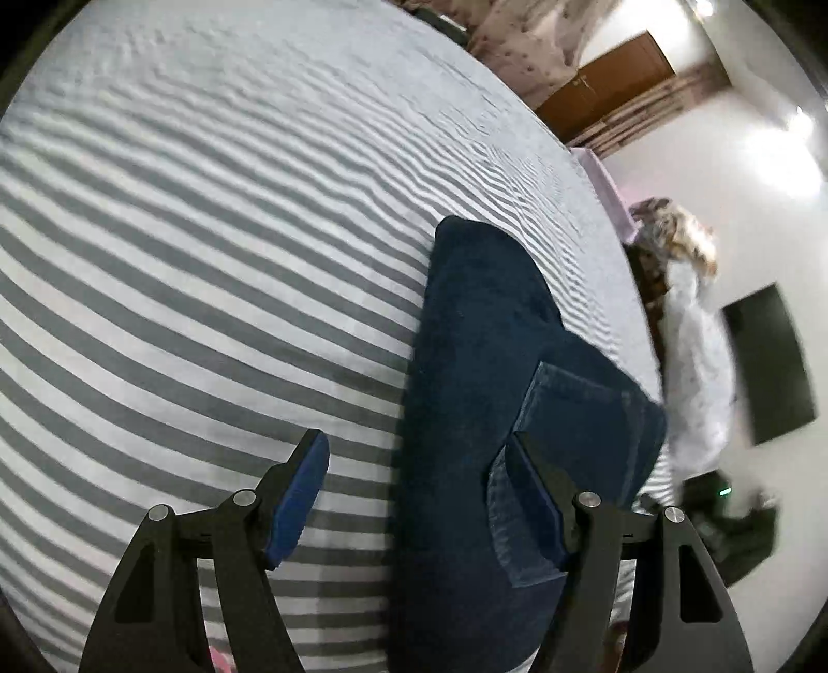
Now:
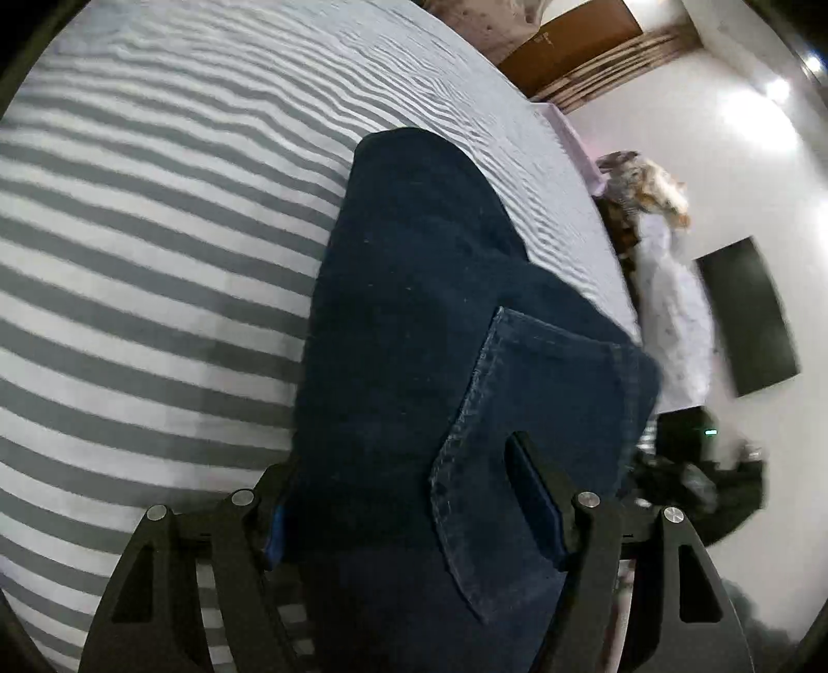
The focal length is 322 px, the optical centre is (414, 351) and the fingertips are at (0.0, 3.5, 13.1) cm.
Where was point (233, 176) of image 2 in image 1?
[350, 243]
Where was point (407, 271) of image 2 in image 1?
[474, 333]
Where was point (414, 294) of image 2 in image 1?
[479, 351]
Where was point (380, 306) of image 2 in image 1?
[454, 361]
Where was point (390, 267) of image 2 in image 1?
[462, 329]
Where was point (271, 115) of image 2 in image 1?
[371, 188]
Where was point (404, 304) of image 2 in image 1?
[472, 359]
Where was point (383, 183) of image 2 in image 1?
[455, 261]
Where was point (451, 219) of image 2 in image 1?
[505, 292]
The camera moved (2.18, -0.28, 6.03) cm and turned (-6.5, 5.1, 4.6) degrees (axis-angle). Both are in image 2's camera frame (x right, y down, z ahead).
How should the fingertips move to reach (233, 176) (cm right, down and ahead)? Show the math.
Same point in image 1: (350, 243)
Lens distortion: too large to triangulate
Depth ≈ 11.4 cm
Right of the camera ≈ -8.3 cm
Down from the camera ≈ -8.0 cm
From the fingertips = (right, down, depth) - fingertips = (-8.3, -8.0, 11.4) - (0.0, 3.5, 13.1) = (-8.3, -11.5, -1.7) cm
Between the fingers? no
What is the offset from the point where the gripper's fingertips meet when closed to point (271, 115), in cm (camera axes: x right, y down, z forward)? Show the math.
Same point in image 1: (371, 188)
Lens distortion: too large to triangulate
Depth ≈ 13.7 cm
Right of the camera ≈ -8.4 cm
Down from the camera ≈ -13.9 cm
From the fingertips = (right, down, depth) - fingertips = (-8.4, -13.9, 13.7) - (0.0, 3.5, 13.1) = (-8.4, -17.4, 0.6) cm
Between the fingers? no
